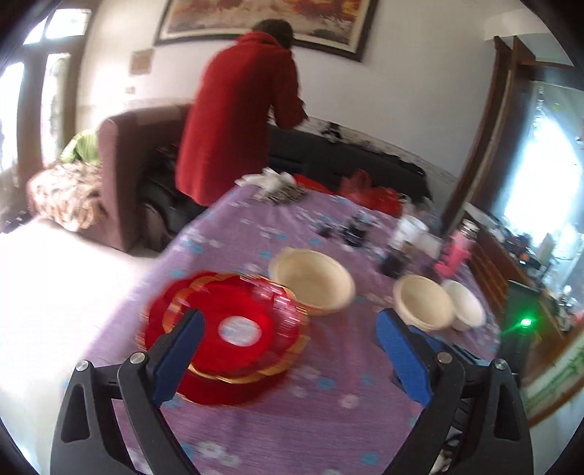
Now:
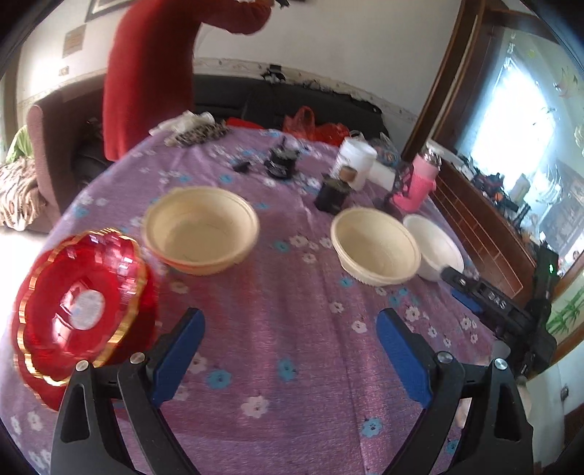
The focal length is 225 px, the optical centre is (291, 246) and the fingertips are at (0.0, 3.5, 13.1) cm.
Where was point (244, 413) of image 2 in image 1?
[341, 405]
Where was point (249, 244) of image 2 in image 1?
[349, 298]
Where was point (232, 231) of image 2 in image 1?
[333, 287]
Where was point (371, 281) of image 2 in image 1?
[420, 327]
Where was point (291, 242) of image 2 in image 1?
[366, 297]
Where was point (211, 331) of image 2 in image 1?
[320, 353]
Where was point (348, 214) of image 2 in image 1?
[407, 280]
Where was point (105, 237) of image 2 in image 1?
[256, 281]
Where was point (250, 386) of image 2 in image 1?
[345, 389]
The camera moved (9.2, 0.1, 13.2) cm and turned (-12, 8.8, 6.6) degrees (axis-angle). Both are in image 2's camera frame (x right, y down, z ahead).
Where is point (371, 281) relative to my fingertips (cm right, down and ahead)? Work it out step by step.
In image 1: (420, 327)
Lens distortion: too large to triangulate
Depth by eye ≈ 28.4 cm
Right of the camera ≈ 10.6 cm
Down from the camera ≈ 4.6 cm
From the fingertips = (right, down, depth) - fingertips = (10.6, 4.6, 28.4) - (0.0, 3.5, 13.1) = (10.6, 1.1, 15.3) cm
Between the fingers? no
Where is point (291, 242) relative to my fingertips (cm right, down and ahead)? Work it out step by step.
In image 1: (366, 297)
Lens distortion: too large to triangulate
Depth by eye ≈ 33.5 cm
Right of the camera = (x - centre x) × depth / focal length = (291 - 291) × 33.5 / 225 = 0.0 cm
Down from the camera = (y - centre y) × depth / focal length = (242 - 246) × 33.5 / 225 = -0.6 cm
From the fingertips = (right, down, depth) - fingertips = (0.0, -0.6, 33.5) - (0.0, 3.5, 13.1) = (0.0, -4.1, 20.4) cm
Between the fingers? no
